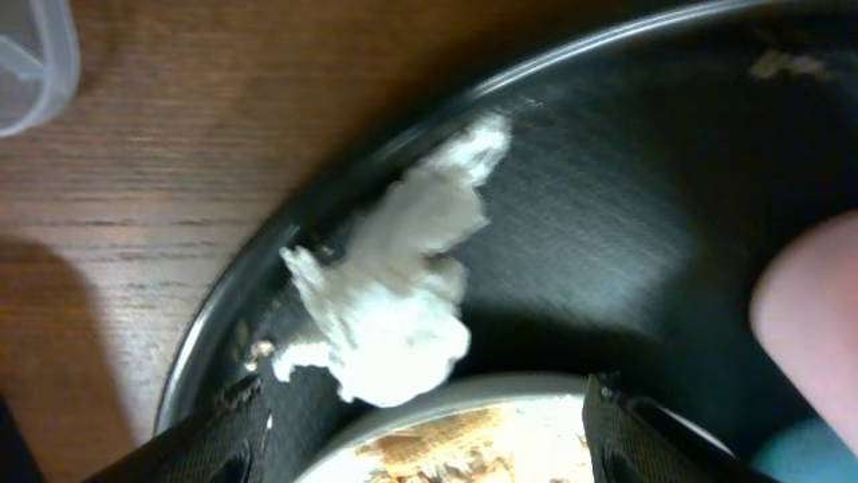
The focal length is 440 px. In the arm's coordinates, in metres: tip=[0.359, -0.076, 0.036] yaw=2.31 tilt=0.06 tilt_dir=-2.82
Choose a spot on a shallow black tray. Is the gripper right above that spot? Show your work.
Shallow black tray: at (680, 160)
Where the gripper would land: (426, 382)
Offset right in the image ≈ 0.069 m
Offset up in the image ≈ 0.044 m
Image right, in the arm's axes = (cos(yaw), sin(yaw)) = (cos(2.31), sin(2.31)) = (-0.674, 0.739)
Image up, in the arm's axes = (-sin(yaw), cos(yaw)) = (-0.739, -0.674)
Move = offset right · image right + offset up · image up = 0.069 · (-0.674, 0.739) + 0.044 · (-0.739, -0.674) = (-0.079, 0.021) m
Target = tip + move = (0.359, -0.076) + (-0.079, 0.021) = (0.280, -0.055) m
Length of the move = √((-0.079)² + 0.021²) = 0.082 m
Lined up (within 0.02 m)? 0.082 ≥ 0.02, so no
